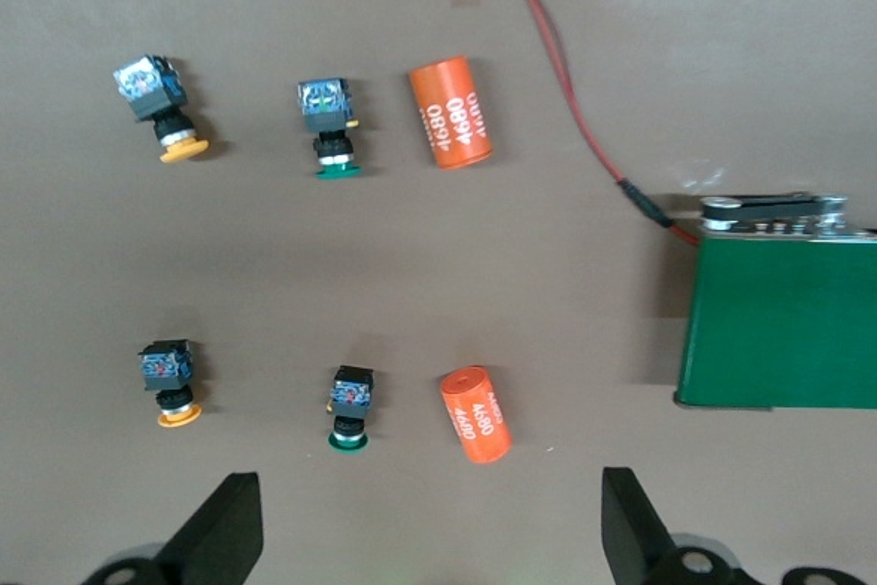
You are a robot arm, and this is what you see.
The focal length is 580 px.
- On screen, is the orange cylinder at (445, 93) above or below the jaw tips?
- above
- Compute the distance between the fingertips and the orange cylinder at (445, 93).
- approx. 13.0 inches
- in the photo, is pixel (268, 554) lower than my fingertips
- yes
